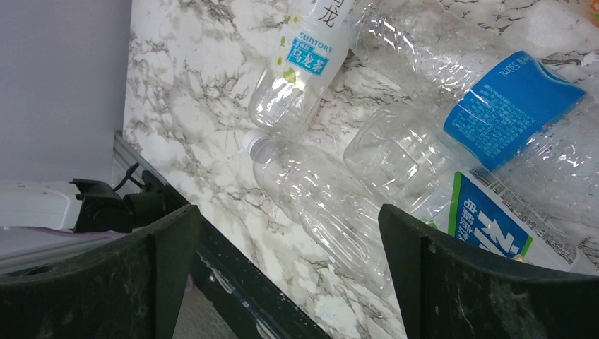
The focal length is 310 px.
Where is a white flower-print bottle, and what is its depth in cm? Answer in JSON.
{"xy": [313, 42], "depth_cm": 24.6}
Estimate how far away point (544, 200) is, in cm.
16.1
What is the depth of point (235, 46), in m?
0.403
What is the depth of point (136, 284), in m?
0.091
